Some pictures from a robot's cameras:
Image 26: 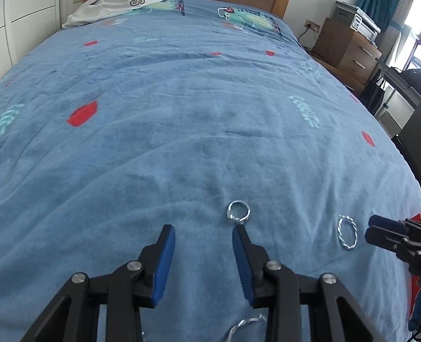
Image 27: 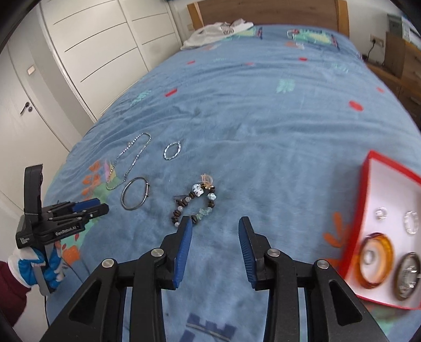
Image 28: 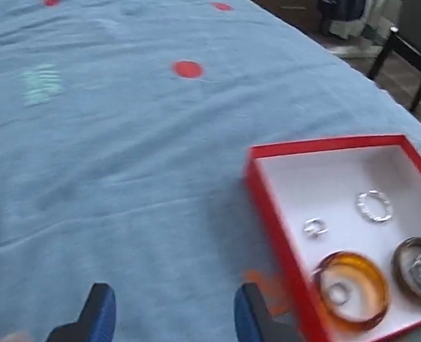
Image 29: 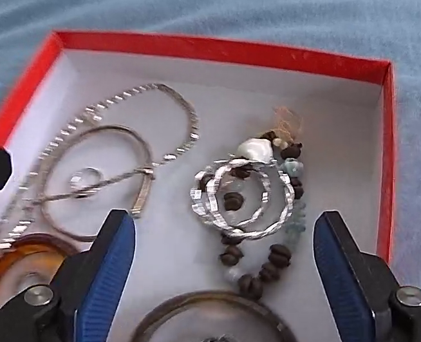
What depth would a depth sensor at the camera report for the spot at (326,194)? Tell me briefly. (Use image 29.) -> Roughly 19 centimeters.
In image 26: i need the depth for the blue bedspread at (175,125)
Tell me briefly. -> I'd estimate 20 centimeters.
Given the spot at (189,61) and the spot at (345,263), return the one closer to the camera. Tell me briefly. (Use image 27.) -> The spot at (345,263).
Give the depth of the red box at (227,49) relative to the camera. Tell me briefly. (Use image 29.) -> Estimated at 20 centimeters.
